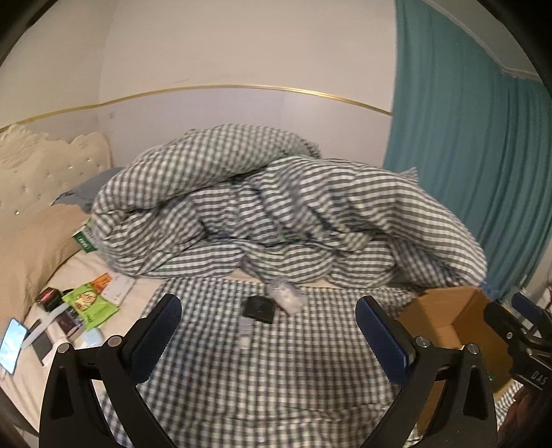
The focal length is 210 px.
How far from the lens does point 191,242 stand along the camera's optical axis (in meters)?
0.552

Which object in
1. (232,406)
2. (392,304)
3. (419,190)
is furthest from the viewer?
(392,304)

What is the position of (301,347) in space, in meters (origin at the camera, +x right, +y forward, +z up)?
(0.070, 0.399, -0.233)

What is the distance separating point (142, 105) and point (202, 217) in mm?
1181

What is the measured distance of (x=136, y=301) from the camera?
1.473 ft

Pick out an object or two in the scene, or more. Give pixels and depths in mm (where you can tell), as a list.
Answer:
- thin pale stick (244, 331): 416 mm
- beige pillow (31, 248)
- bunched checked duvet (276, 214): 494 mm
- phone (12, 345)
- green snack bag (90, 305): 349 mm
- clear plastic packet (285, 297)

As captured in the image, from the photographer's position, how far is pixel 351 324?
1.492ft

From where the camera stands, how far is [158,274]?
508mm

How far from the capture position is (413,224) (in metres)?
0.401

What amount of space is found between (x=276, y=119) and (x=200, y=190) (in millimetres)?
896

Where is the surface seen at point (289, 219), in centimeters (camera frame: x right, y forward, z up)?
(4.8, 48.6, 3.8)

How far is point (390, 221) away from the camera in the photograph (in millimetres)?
455

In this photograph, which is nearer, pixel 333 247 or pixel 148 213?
pixel 148 213

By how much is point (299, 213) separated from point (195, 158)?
0.254m

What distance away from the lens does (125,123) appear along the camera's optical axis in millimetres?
1086

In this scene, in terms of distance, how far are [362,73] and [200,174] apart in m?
1.234

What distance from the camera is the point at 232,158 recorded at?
45.8cm

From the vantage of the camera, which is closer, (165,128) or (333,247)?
(333,247)
